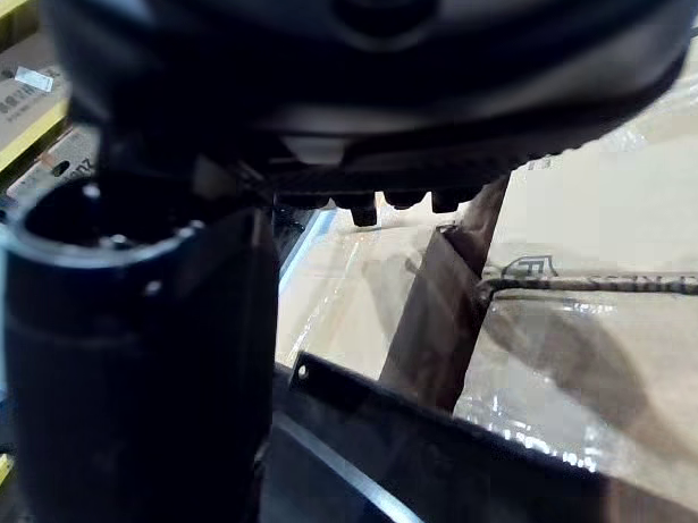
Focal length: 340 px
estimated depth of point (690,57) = 20 cm
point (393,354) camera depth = 18 cm
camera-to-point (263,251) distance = 6 cm
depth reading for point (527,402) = 15 cm
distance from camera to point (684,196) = 16 cm
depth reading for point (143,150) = 5 cm
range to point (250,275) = 6 cm
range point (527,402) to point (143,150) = 17 cm
